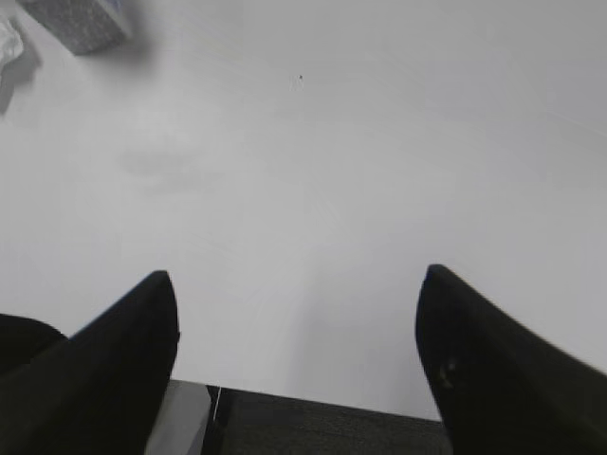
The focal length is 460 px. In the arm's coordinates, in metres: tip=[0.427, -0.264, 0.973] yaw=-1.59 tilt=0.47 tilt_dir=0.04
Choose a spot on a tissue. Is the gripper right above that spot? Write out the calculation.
Tissue: at (11, 45)
Going straight down, the gripper lands at: (304, 259)
Gap right in the image ≈ -0.184 m
Gap up in the image ≈ 0.138 m
Image right, in the arm's axes = (cos(yaw), sin(yaw)) = (cos(-1.59), sin(-1.59)) = (-0.019, -1.000)
Image up, in the arm's axes = (-sin(yaw), cos(yaw)) = (1.000, -0.019)
Move = gap right × image right + gap up × image up = -0.184 × (-0.019, -1.000) + 0.138 × (1.000, -0.019) = (0.141, 0.181) m
Goal = tip + move = (0.427, -0.264) + (0.141, 0.181) = (0.568, -0.083) m
Distance to move = √(0.141² + 0.181²) = 0.229 m
Lined up (within 0.02 m)? 0.229 ≥ 0.02, so no
